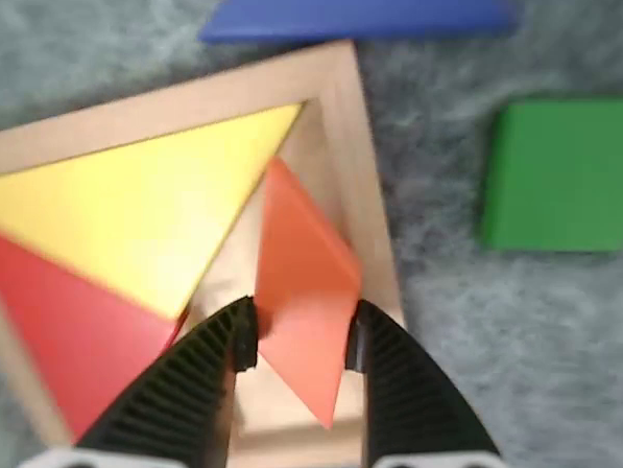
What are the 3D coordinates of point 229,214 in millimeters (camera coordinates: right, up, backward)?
(-23, 5, -132)

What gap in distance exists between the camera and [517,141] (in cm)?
11.8

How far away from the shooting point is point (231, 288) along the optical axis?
14.5cm

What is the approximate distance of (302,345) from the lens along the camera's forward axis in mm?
130

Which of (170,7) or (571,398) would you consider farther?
(571,398)

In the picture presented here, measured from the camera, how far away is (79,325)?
0.147 metres

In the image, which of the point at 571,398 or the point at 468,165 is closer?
the point at 468,165

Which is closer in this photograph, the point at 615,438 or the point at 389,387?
the point at 389,387

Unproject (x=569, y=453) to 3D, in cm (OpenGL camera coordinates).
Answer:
(8.7, -7.4, -16.2)

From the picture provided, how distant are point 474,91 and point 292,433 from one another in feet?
0.390

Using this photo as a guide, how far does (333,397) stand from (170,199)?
73mm

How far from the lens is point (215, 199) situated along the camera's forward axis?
13.1cm

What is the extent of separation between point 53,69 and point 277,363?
10.4cm

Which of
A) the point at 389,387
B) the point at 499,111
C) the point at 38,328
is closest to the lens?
the point at 389,387

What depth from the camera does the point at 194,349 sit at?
0.105m

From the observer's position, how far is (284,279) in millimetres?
118

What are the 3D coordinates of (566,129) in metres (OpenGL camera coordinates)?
(0.062, 0.025, -0.117)

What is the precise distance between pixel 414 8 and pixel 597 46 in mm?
46

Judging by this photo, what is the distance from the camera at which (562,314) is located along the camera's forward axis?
14.3cm

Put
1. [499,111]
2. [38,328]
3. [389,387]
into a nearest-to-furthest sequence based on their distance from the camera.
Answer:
[389,387], [499,111], [38,328]

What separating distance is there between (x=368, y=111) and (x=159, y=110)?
0.179 feet

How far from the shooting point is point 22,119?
0.138m

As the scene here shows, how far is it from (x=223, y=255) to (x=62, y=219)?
0.153ft
